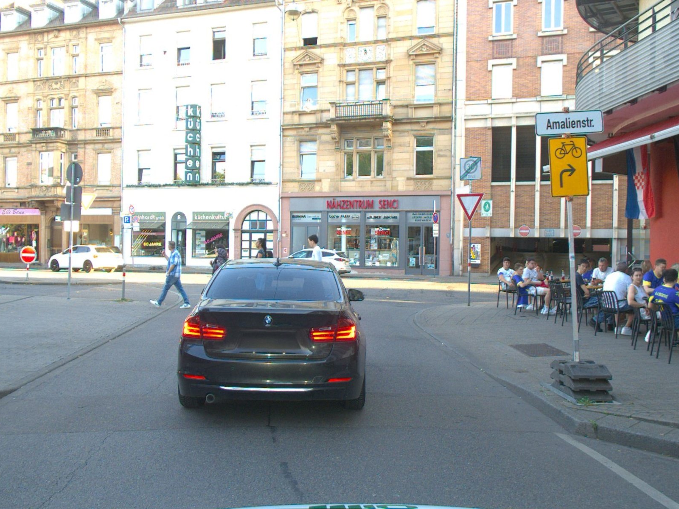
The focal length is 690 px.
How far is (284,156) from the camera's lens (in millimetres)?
42382

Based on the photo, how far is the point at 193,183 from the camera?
44.3 m

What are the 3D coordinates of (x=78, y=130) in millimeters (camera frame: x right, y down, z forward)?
(-18192, -8289, 47431)

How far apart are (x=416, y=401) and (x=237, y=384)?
7.42 ft

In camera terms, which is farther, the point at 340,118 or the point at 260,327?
the point at 340,118

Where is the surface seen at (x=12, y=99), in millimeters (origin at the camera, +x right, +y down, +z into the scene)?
(-23757, -10732, 49389)

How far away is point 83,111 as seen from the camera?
155 ft

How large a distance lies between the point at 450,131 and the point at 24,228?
33916 millimetres

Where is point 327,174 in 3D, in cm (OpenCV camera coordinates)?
(-72, -460, 4143)

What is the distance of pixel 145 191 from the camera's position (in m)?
45.7

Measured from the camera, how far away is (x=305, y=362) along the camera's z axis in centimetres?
582

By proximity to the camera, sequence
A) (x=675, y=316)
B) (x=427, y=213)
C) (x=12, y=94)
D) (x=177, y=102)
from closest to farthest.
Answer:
(x=675, y=316)
(x=427, y=213)
(x=177, y=102)
(x=12, y=94)

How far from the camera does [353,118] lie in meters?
39.7

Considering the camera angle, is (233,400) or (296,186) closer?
(233,400)

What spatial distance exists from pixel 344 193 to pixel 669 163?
92.0ft

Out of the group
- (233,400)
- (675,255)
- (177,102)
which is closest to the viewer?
(233,400)

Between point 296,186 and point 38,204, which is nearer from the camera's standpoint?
point 296,186

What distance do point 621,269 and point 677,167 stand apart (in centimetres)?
226

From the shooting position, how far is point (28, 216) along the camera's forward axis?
48941 mm

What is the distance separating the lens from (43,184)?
156 feet

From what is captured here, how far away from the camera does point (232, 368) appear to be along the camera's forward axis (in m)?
5.72

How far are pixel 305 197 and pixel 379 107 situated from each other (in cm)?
689

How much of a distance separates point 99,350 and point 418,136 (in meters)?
31.4
